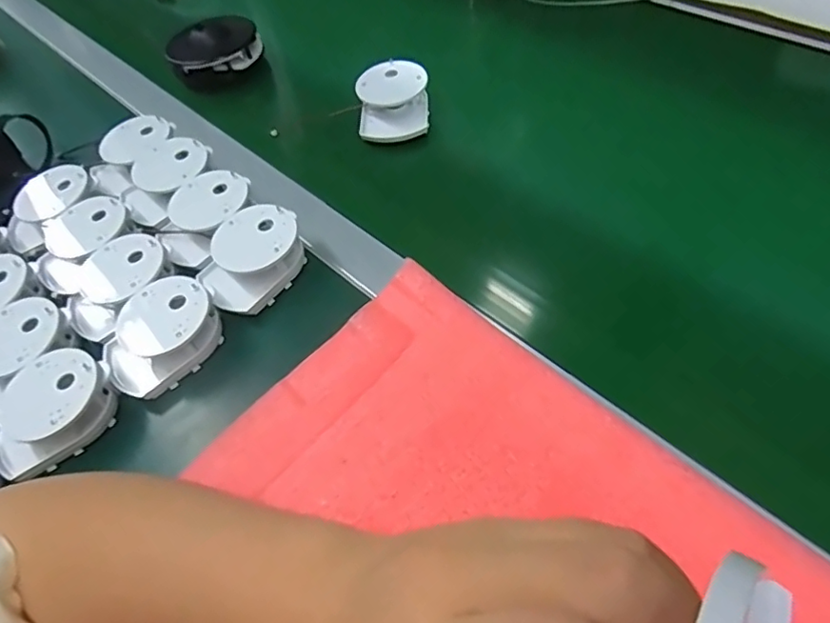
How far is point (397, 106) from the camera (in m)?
0.496
